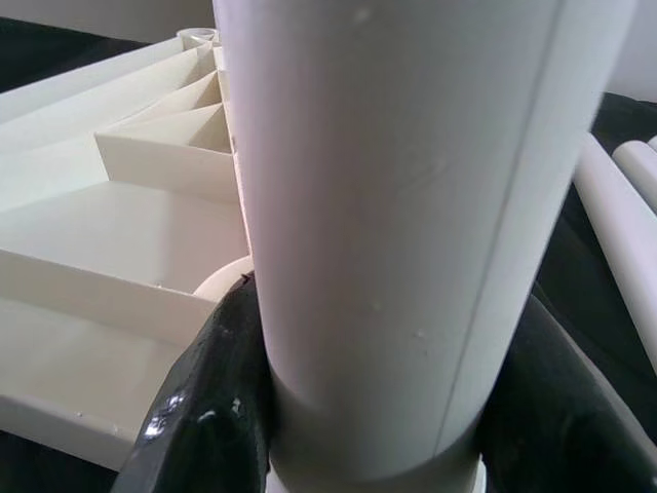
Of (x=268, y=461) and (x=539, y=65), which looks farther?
(x=268, y=461)

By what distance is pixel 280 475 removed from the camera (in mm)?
72

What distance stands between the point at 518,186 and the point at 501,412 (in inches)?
1.32

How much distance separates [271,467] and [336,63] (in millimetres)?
66

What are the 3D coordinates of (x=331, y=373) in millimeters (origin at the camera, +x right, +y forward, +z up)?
(0, 56, -18)

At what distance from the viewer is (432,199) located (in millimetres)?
51

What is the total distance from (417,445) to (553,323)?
0.095 feet

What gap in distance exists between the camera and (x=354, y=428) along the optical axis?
5.9 centimetres

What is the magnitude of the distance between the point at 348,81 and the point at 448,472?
60 mm

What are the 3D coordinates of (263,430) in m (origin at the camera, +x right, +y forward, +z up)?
(-0.010, 0.062, -0.029)

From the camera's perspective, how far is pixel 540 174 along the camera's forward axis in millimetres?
53

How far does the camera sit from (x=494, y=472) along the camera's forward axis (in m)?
0.063

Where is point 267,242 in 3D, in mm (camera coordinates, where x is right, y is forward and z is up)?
(-8, 55, -1)

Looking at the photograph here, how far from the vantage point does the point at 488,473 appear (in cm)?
6.6

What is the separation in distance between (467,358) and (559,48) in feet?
0.127

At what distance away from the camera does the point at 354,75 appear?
4.5cm

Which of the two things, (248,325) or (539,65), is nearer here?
(539,65)

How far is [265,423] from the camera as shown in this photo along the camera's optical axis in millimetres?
63

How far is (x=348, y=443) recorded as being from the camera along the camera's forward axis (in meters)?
0.060
